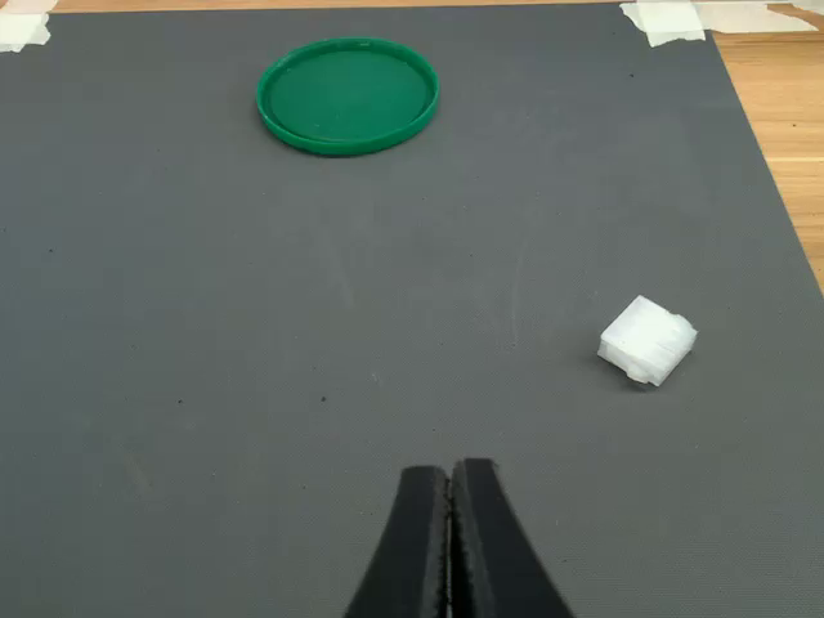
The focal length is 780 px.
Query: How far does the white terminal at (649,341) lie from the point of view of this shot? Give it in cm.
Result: 27.4 cm
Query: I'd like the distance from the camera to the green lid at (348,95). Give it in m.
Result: 0.387 m
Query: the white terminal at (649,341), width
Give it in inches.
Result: 1.1 in
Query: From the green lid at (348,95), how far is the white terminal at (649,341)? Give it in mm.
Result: 199 mm
